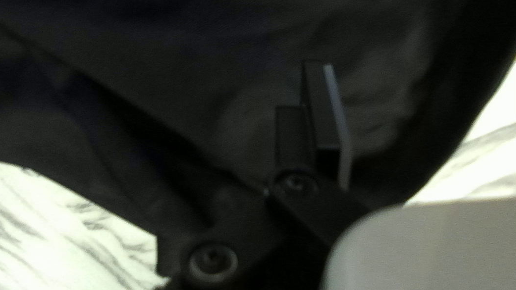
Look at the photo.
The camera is 19.3 centimetres above the table.
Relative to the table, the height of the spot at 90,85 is 1.8 centimetres.
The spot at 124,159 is 3.5 centimetres above the table.
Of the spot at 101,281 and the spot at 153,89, the spot at 101,281 is lower.
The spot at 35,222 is 0.0 centimetres above the table.
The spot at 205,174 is 3.2 centimetres above the table.
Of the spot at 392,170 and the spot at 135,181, the spot at 135,181 is higher.
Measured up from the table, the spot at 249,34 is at 1.5 centimetres.
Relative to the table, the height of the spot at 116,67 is 2.2 centimetres.
